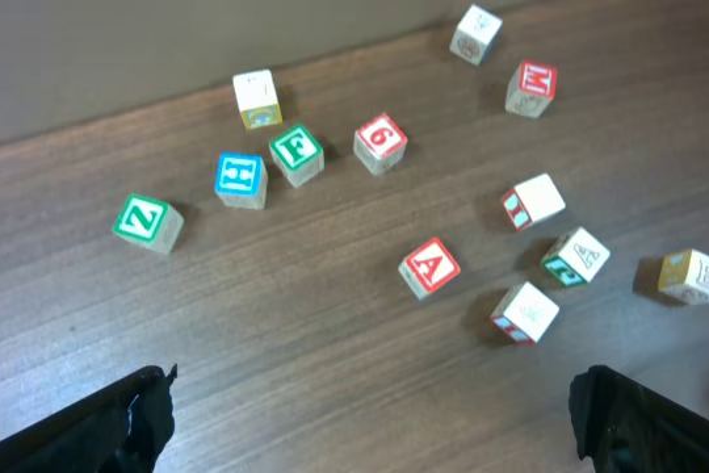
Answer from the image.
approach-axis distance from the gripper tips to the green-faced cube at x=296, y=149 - 239 mm
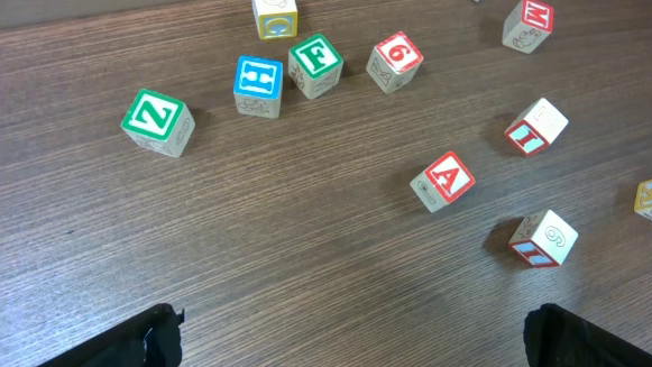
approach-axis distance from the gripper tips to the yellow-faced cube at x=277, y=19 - 229 mm
